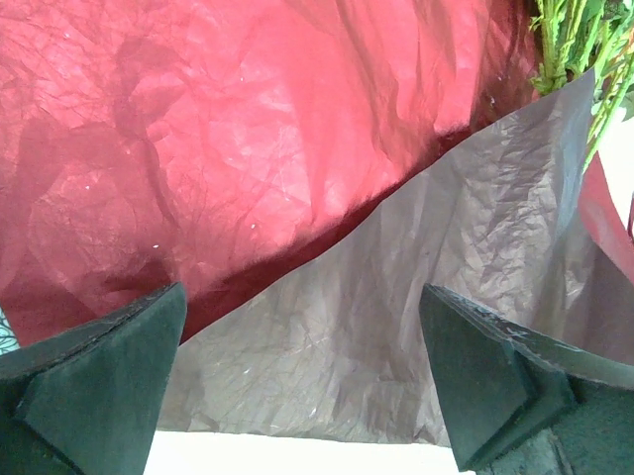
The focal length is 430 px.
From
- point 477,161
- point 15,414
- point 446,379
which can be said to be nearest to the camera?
point 15,414

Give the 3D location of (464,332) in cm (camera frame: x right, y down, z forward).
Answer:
(3.8, 2.4, 10.9)

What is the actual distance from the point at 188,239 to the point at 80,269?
37mm

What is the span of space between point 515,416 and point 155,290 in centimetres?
11.3

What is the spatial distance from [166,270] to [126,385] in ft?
0.168

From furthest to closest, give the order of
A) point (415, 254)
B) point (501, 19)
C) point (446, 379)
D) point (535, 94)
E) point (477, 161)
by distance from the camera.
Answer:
point (535, 94) > point (501, 19) > point (477, 161) > point (415, 254) > point (446, 379)

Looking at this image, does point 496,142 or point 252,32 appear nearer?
point 252,32

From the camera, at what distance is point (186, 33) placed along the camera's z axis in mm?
147

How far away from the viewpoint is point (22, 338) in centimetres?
12.0

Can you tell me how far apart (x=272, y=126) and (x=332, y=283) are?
76mm

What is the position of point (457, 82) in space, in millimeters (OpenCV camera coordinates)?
(86, -95, 264)

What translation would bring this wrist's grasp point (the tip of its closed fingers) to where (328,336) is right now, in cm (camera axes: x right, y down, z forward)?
(1.1, 2.7, 5.3)

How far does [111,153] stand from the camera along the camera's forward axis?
0.436 feet

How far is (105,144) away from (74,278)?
0.043 metres

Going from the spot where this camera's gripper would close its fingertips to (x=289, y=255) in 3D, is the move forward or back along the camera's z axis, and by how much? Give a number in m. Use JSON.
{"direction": "forward", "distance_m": 0.033}

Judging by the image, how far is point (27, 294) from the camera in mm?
119

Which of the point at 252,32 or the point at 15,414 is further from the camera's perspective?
the point at 252,32

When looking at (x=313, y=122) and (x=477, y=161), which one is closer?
(x=313, y=122)

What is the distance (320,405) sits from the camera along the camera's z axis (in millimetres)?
202

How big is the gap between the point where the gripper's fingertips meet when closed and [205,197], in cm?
5.0

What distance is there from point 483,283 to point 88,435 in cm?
22.9

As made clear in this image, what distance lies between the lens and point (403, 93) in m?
0.227

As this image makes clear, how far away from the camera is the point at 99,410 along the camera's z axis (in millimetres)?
89

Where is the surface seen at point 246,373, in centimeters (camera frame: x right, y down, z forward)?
(-2.9, 5.6, 17.3)

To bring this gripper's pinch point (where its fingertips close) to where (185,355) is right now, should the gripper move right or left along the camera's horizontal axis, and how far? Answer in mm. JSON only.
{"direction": "left", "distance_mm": 42}

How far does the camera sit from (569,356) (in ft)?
0.272

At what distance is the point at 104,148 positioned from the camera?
131 mm
